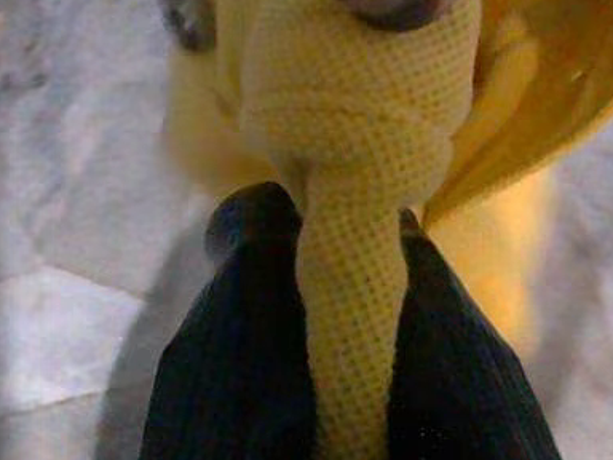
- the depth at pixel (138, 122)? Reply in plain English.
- The range from the camera to pixel (138, 122) is 77 cm.
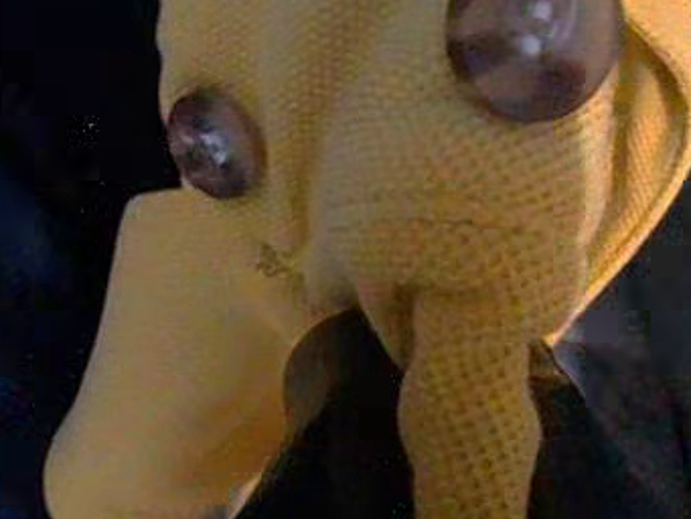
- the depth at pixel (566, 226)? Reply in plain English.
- The range from the camera to pixel (566, 226) is 6 cm.
